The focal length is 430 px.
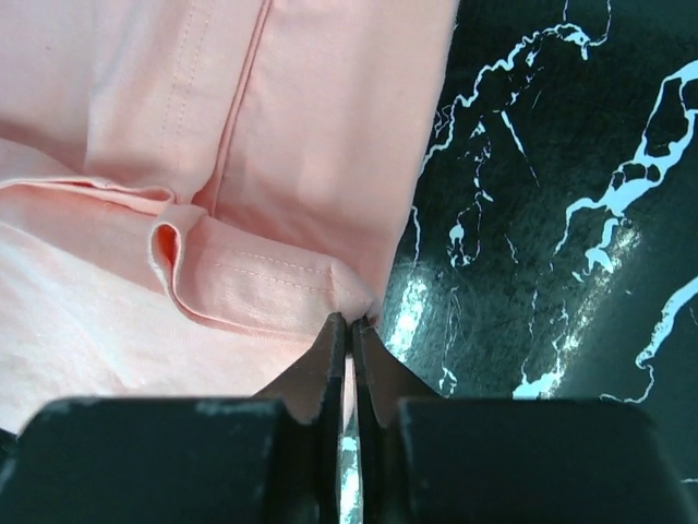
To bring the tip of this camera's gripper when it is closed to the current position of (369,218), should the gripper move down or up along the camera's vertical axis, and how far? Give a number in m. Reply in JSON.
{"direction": "up", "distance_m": 0.039}

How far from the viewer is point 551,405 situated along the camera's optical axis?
0.111 ft

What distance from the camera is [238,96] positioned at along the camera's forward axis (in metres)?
0.163

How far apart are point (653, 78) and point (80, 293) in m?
0.250

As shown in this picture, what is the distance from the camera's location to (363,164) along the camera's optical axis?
166 mm

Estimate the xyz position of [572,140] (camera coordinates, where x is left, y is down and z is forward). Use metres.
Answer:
(-0.082, -0.047, 0.158)

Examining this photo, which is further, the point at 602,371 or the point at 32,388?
the point at 32,388

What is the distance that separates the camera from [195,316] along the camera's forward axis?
0.171 m

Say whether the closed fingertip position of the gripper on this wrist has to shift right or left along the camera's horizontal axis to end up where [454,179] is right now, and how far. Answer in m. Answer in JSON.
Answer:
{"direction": "right", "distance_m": 0.042}

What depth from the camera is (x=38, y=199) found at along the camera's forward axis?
180 millimetres

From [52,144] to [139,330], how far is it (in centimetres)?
9.3

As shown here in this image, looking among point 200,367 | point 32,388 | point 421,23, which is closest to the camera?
point 421,23

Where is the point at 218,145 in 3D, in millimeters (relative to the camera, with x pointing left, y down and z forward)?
(54, -48, 170)

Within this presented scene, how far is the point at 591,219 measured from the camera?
0.547ft

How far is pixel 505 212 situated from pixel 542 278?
0.109 feet

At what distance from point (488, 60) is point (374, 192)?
63 millimetres

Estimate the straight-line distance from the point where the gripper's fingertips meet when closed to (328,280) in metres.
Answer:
0.017

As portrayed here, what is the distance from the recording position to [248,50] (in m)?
0.158

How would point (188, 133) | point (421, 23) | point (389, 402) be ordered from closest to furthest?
point (389, 402)
point (421, 23)
point (188, 133)

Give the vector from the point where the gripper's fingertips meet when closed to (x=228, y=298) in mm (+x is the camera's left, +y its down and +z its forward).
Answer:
(47, -7, 17)

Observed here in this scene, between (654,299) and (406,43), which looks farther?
(654,299)

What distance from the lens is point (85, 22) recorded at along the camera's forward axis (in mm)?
172

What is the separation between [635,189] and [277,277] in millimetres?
139

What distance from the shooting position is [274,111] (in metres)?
0.165

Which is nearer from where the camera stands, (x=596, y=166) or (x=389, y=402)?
(x=389, y=402)

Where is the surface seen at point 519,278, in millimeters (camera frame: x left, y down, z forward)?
(-71, 5, 181)

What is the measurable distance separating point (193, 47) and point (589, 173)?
0.157m
